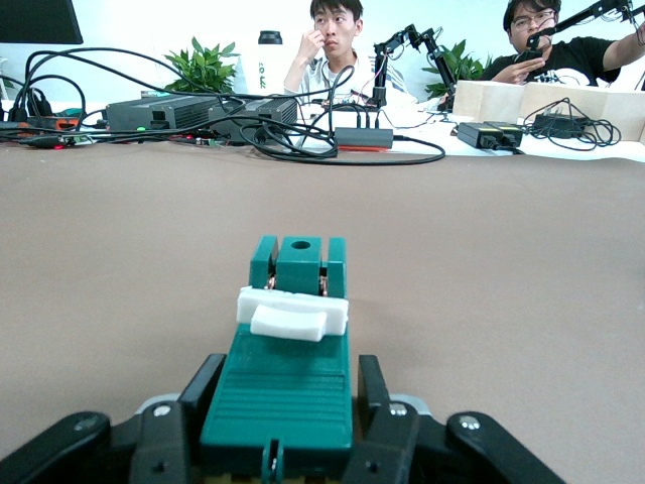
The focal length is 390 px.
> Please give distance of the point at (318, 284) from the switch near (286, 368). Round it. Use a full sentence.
In the real scene, the point at (318, 284) and the switch near (286, 368) are separated by 4 centimeters, point to point.
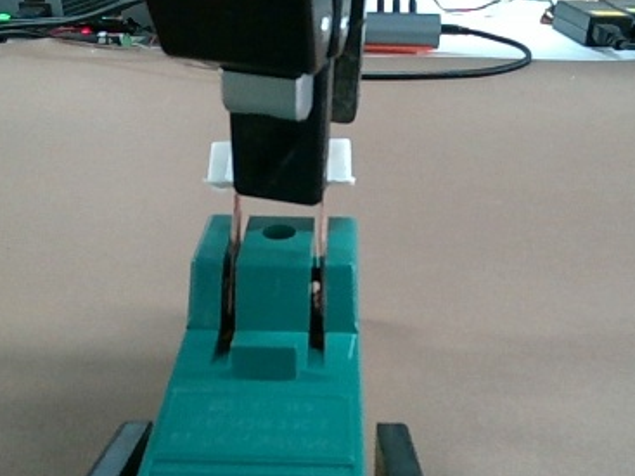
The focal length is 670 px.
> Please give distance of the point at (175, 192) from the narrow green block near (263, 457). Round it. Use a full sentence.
In the real scene, the point at (175, 192) and the narrow green block near (263, 457) are separated by 21 centimeters, point to point.
